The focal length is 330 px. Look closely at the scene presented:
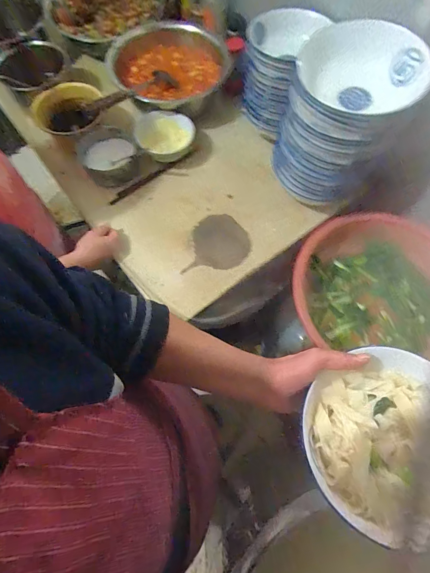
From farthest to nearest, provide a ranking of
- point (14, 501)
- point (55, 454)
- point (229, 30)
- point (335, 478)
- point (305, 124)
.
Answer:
point (229, 30), point (305, 124), point (335, 478), point (55, 454), point (14, 501)

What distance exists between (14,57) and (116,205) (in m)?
0.537

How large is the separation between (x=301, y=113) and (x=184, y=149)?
1.016 feet

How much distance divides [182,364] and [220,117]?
74.4 cm

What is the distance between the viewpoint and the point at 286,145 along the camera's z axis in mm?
651

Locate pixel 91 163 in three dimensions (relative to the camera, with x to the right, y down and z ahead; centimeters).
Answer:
(-29.3, -29.2, 77.4)

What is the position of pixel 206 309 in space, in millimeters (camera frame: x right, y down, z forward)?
(-18, 48, 674)

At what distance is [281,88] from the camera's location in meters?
0.686

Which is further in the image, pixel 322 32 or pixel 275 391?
pixel 322 32

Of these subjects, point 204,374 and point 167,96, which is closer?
point 204,374

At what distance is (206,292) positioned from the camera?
2.265 ft

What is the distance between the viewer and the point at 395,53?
581mm

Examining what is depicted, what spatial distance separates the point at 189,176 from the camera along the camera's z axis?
0.800m

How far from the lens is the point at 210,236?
0.754 m

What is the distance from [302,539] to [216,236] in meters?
0.579

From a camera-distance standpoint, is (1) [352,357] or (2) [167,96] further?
(2) [167,96]

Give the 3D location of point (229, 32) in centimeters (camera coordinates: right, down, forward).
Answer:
(4.1, -71.1, 91.3)

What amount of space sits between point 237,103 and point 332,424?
78.9 centimetres

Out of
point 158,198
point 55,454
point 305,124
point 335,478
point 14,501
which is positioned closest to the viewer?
point 14,501

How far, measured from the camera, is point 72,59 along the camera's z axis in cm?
93.7

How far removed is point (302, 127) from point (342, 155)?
0.089 metres

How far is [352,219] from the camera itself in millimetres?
762

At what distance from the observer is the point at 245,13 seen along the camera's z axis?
862 millimetres
